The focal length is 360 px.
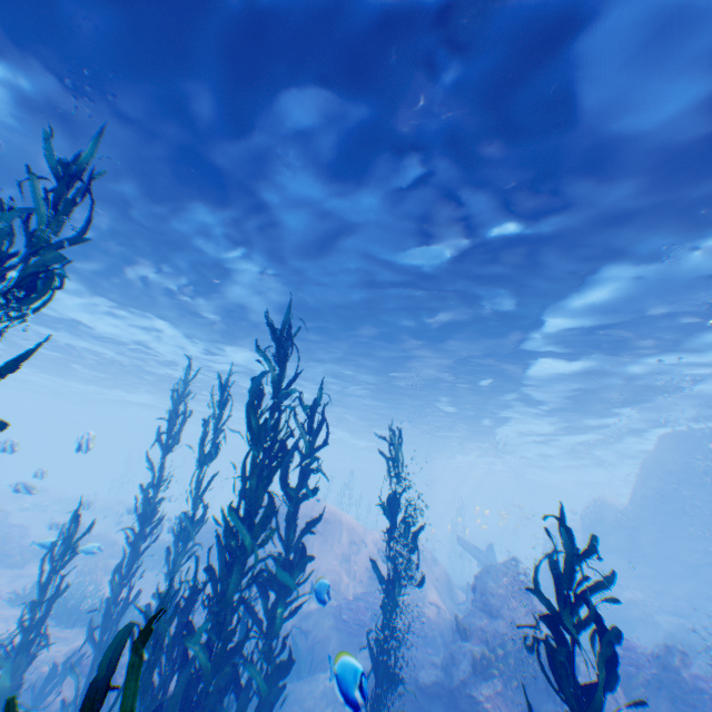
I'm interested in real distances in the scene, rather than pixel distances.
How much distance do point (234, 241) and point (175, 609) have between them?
31.1 ft

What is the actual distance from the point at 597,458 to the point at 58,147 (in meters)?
43.6

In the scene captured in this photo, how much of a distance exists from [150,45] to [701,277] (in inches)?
539

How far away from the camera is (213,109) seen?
718 cm

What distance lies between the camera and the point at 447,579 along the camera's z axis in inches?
757

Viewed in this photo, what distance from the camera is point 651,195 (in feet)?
24.6

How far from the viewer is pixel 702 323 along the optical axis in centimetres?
1146

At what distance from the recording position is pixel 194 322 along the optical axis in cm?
1775

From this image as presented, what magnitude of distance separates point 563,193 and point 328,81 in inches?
212

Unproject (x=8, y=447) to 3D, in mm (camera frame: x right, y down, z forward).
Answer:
(-10262, 2709, 10508)

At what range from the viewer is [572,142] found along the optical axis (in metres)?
6.73

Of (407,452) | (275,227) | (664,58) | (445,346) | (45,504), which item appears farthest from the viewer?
(407,452)

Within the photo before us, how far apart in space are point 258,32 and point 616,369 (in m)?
17.4

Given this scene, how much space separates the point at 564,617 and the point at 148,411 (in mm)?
58517

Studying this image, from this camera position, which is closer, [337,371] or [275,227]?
[275,227]

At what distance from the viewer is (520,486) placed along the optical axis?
7712 cm

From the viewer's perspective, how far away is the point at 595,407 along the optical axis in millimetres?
20812

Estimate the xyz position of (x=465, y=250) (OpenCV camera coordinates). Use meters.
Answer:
(3.06, -2.94, 9.95)

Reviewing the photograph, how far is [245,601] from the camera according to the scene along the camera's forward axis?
19.5 ft

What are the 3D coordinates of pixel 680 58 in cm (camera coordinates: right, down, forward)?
(485, -445, 532)

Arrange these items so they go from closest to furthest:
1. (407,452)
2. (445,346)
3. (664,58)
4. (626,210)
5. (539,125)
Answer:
(664,58) < (539,125) < (626,210) < (445,346) < (407,452)

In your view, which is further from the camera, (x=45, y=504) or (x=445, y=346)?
(x=45, y=504)

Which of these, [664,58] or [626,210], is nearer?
[664,58]
